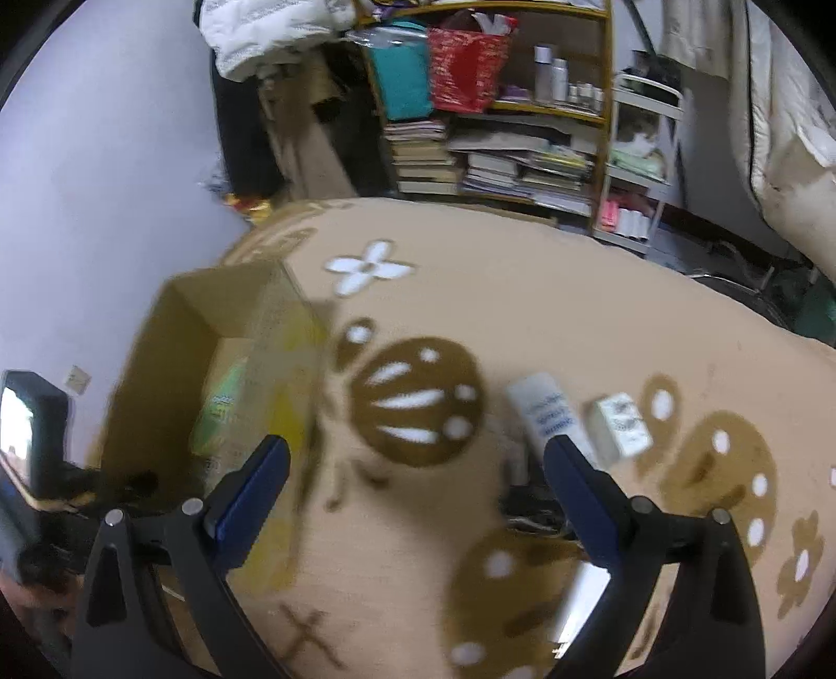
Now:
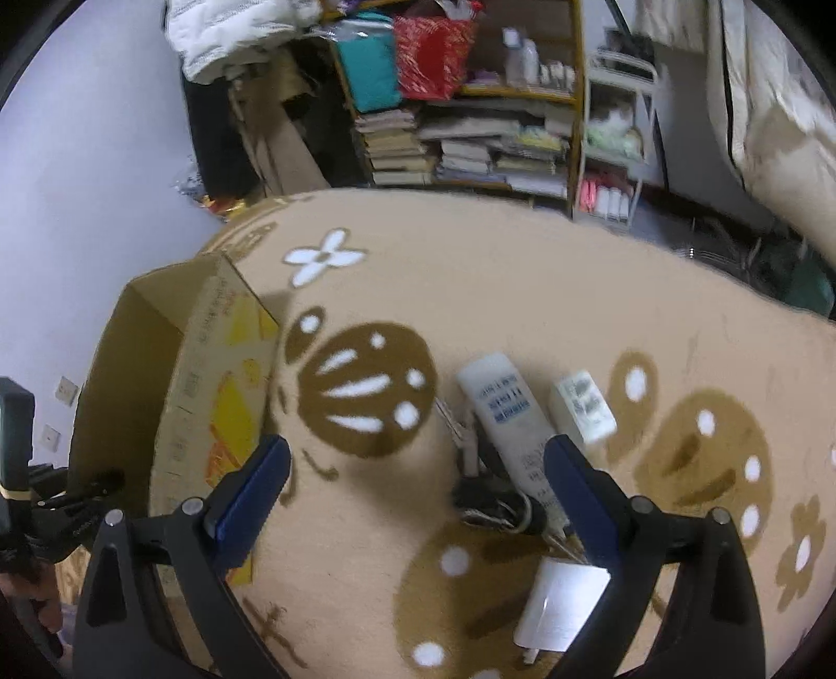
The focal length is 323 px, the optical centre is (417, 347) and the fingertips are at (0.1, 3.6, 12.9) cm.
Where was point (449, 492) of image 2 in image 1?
[496, 500]
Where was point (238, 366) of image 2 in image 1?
[291, 373]
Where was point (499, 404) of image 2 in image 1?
[546, 419]
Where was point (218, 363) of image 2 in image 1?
[274, 370]
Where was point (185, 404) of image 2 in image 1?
[243, 411]
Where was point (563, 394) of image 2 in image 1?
[604, 413]
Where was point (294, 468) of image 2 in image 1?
[342, 475]
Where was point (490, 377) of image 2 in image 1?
[537, 395]
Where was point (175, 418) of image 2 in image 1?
[235, 426]
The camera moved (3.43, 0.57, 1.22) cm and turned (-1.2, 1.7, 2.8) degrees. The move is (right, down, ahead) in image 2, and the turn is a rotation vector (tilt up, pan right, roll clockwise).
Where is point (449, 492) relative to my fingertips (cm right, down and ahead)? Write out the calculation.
Match in image 1: (496, 500)
Lens distortion: too large to triangulate
Depth by eye ≈ 20.0 cm
Right of the camera ≈ 2.1 cm
Down from the camera ≈ 9.7 cm
Offset = (right, down, depth) - fingertips = (2.1, 9.7, 20.0) - (0.1, 3.6, 12.9) = (2.0, 6.1, 7.1) cm
Between the fingers? no
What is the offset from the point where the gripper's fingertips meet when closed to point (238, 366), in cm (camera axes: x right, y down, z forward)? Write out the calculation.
Match in image 1: (291, 373)
Lens distortion: too large to triangulate
Depth by eye ≈ 22.3 cm
Right of the camera ≈ -13.9 cm
Down from the camera ≈ 1.5 cm
Offset = (right, down, depth) - fingertips = (-13.9, 1.5, 22.3) - (0.1, 3.6, 12.9) = (-14.0, -2.1, 9.4) cm
Between the fingers? no
